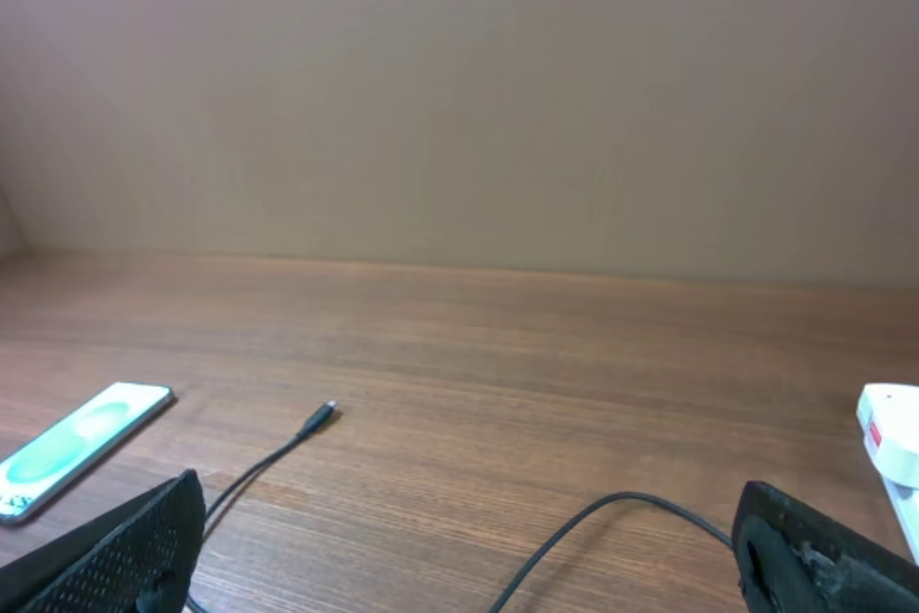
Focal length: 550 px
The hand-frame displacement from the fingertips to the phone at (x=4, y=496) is 31.8 cm to the left, 20.1 cm down and 21.0 cm forward.
